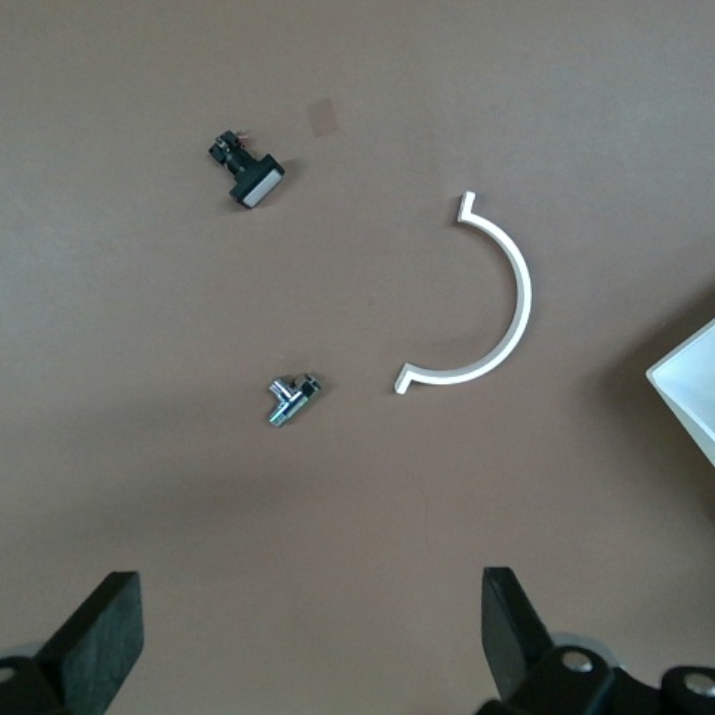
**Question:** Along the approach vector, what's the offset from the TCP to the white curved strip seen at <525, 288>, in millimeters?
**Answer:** 374 mm

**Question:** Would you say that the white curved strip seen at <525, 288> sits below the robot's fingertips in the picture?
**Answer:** no

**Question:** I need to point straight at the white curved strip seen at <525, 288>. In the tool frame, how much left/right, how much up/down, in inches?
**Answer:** right by 6.6 in / up by 3.9 in

